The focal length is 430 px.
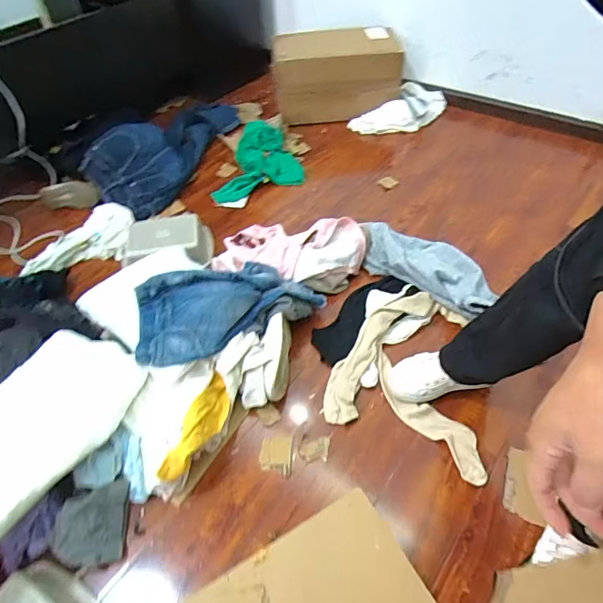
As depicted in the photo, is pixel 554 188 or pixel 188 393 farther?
pixel 554 188

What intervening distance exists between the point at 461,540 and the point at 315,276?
2.205 ft

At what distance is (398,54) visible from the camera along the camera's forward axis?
1713 mm

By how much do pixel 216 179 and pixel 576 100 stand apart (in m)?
1.357

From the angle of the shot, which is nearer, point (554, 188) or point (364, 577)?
point (364, 577)

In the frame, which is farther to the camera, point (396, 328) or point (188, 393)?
point (396, 328)

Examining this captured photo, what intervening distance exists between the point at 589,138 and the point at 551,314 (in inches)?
54.22

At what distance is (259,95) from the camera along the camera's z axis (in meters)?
2.042

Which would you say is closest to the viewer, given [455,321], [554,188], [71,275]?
[455,321]

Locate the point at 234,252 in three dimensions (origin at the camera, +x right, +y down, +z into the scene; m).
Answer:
(-0.185, -0.135, 1.201)

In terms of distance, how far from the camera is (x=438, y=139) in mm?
1700

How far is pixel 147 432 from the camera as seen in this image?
2.875ft

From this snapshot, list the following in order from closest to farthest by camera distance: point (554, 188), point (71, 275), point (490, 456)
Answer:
point (490, 456), point (71, 275), point (554, 188)

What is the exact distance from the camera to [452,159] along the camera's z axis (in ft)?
5.210

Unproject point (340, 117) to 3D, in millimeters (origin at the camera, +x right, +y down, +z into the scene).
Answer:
(163, -771, 1816)

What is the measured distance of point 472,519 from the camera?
2.605ft

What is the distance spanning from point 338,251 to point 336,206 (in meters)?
0.299

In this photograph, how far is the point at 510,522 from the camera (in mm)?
797

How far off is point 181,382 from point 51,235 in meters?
0.887

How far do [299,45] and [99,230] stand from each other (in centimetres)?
105.2

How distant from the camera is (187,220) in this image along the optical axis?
1.358 m

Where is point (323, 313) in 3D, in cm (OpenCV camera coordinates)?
(6.0, 3.3, 115.5)

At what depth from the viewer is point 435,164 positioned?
1.563 meters
